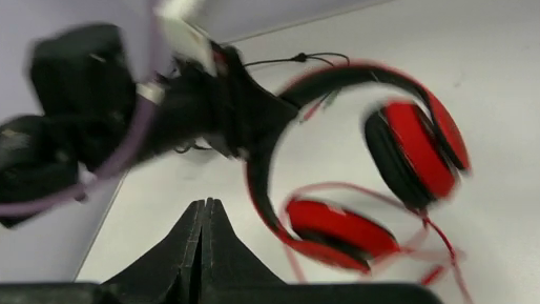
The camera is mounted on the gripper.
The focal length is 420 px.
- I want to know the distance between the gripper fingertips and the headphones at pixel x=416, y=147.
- The Euclidean distance from the gripper fingertips to the headphones at pixel x=416, y=147 is 0.187 meters.
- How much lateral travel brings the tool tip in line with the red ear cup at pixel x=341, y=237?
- Measured sideways from the fingers, the position of the red ear cup at pixel x=341, y=237 is 0.092 meters right.
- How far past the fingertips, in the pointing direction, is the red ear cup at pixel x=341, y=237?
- Along the gripper's pointing direction, the red ear cup at pixel x=341, y=237 lies ahead of the fingertips by 0.065 meters.
